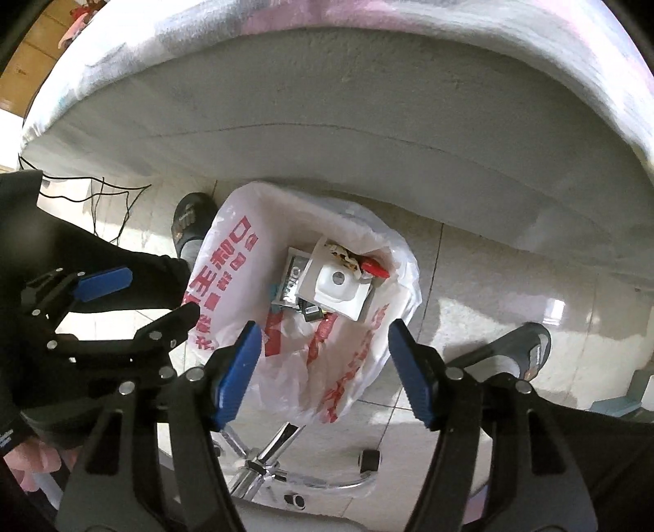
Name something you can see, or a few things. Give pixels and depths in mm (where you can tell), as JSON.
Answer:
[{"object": "silver snack wrapper", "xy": [292, 278]}, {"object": "patterned cover", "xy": [361, 15]}, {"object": "white plastic trash bag", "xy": [229, 262], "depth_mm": 311}, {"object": "red packet", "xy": [374, 267], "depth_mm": 304}, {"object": "orange-printed white wrapper", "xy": [342, 251]}, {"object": "white box", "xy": [337, 285], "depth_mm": 371}]

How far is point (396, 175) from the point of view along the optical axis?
162 mm

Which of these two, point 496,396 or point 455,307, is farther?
point 455,307

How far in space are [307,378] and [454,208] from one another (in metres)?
0.253

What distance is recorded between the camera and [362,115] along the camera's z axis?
3.81 inches

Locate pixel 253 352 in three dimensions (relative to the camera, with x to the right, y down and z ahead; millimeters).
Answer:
(-34, 41, 105)

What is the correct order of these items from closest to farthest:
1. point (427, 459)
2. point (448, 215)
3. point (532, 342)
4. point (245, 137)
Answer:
point (245, 137), point (448, 215), point (532, 342), point (427, 459)

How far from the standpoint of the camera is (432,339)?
424 mm

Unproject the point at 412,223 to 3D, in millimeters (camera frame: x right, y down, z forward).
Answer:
(153, -72, 436)

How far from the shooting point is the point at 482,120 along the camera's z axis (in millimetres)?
70

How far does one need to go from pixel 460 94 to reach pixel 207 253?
27.6cm

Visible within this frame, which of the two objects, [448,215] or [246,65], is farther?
[448,215]

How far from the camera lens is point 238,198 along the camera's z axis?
26.2 centimetres

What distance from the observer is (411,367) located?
8.4 cm

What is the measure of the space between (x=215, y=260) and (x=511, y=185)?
298 mm

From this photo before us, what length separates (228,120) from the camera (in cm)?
12.1

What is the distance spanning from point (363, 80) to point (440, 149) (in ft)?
0.182

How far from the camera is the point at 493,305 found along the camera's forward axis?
0.407m
